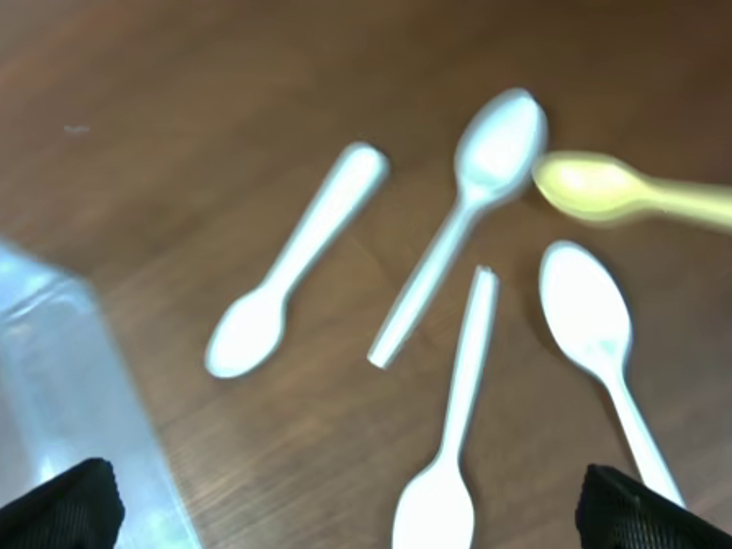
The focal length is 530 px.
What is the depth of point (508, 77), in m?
0.31
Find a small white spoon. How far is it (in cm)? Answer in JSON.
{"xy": [248, 333], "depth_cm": 31.1}
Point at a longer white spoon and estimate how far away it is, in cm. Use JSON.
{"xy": [503, 140], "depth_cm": 30.0}
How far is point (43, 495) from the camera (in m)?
0.07
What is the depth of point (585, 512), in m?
0.09
